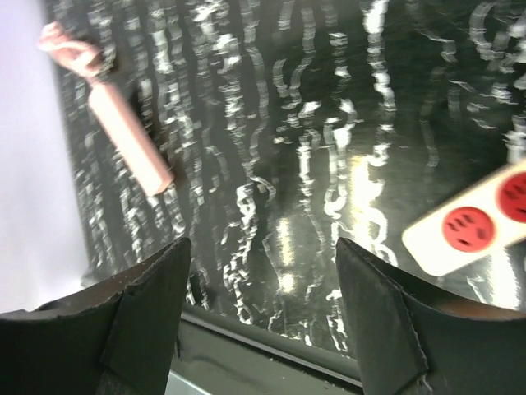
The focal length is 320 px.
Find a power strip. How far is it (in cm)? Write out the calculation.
Pixel: (481, 221)
Endpoints: (460, 194), (494, 250)
Apparent size = sqrt((494 - 460)^2 + (250 - 194)^2) = 66 px
True size ≈ 4.8 cm
Depth = focal length * true size / apparent size = 320 * 4.8 / 66 = 23.3 cm
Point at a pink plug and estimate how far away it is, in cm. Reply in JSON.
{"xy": [79, 57], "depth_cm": 56.0}
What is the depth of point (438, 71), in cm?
26.6
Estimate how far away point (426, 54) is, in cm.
26.9
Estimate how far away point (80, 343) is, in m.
0.061
